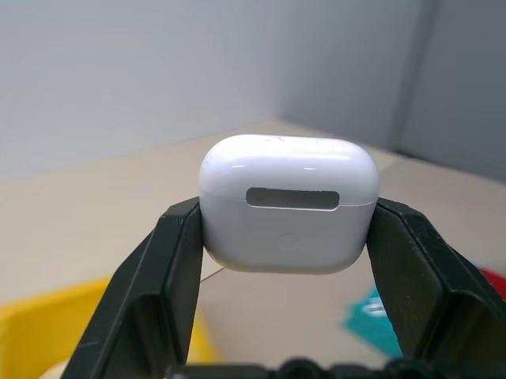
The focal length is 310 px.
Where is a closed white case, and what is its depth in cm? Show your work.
Position in the image: (288, 202)
Endpoints: (200, 201), (374, 207)
Size in pixels = √((374 − 200)² + (207 − 201)²) = 174 px
Real size ≈ 4.7 cm
Distance = focal length × real size / size in pixels = 310 × 4.7 / 174 = 8.4 cm
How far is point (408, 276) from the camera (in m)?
0.068
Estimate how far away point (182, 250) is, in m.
0.070
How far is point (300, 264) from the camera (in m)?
0.091
